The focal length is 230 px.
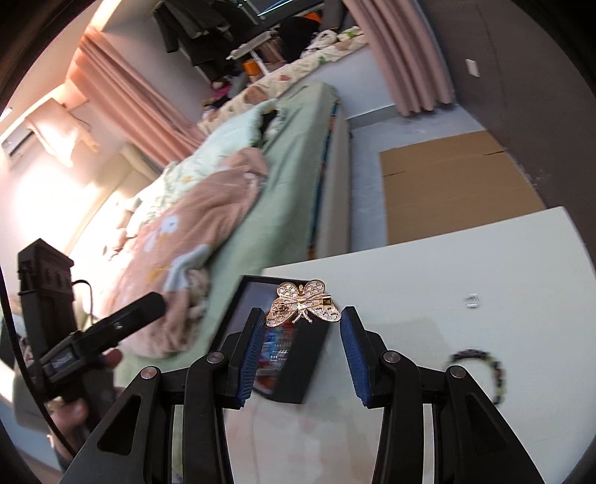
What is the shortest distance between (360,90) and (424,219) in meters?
1.09

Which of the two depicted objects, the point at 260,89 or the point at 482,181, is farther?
the point at 260,89

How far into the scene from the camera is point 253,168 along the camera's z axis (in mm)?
547

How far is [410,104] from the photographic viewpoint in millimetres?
1104

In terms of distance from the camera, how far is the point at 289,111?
0.92 meters

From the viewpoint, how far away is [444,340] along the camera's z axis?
16.9 cm

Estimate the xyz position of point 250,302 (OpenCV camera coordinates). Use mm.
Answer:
(-63, 58, 277)

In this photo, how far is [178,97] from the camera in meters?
1.52

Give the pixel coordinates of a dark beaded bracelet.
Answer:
[481, 372]

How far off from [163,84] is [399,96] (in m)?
1.98

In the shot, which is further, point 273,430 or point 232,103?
point 232,103

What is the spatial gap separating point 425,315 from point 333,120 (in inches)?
44.61

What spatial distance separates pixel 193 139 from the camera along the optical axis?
5.367 feet

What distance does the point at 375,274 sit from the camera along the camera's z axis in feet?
0.82

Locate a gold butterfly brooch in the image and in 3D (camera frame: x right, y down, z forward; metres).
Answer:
(304,303), at (0.001, 0.027, 0.129)

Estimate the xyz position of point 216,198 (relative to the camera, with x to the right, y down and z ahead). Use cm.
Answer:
(-20.3, -13.8, 51.2)

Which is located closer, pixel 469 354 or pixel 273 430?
pixel 469 354

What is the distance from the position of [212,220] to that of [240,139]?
15.56 inches

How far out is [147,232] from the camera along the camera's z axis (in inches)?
33.85
